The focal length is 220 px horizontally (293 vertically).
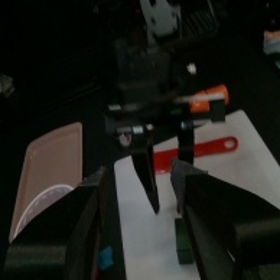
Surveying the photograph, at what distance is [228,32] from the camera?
573mm

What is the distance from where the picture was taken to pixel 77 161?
475mm

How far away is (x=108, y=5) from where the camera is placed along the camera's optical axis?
520 mm

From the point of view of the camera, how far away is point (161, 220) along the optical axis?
353mm

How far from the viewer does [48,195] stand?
0.311 meters

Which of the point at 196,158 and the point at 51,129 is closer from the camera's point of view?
the point at 196,158

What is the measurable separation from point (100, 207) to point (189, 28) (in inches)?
24.36

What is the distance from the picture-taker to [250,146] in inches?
15.01

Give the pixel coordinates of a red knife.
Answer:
[198,149]

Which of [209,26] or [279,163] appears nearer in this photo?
[279,163]

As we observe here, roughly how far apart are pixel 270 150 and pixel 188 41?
1.045ft

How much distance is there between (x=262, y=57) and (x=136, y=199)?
1.218 feet

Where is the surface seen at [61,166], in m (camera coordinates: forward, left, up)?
(0.479, 0.171, -0.043)

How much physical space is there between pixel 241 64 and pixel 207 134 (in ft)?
0.592

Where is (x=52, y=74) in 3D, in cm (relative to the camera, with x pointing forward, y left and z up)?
(72.1, 28.7, 16.2)

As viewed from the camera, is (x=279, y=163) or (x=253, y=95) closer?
(x=279, y=163)

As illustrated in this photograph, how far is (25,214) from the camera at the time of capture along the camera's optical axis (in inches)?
11.64

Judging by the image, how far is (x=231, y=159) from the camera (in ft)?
1.236
